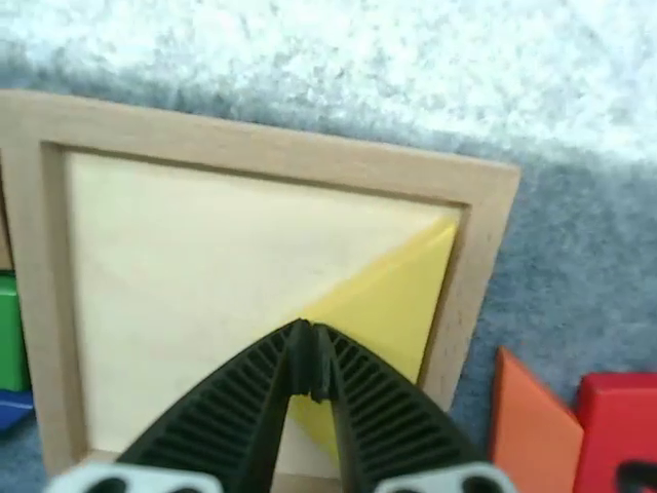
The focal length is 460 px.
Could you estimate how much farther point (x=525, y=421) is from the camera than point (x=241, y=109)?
~0.9 inches
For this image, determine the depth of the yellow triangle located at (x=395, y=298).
~4.5 inches
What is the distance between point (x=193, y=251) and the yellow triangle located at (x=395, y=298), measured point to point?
~2.1 inches
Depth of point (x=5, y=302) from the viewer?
~4.7 inches
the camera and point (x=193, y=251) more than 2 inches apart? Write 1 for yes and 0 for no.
1
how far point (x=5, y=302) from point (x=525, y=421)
~5.6 inches
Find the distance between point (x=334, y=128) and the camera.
~4.3 inches
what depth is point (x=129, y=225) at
~4.6 inches
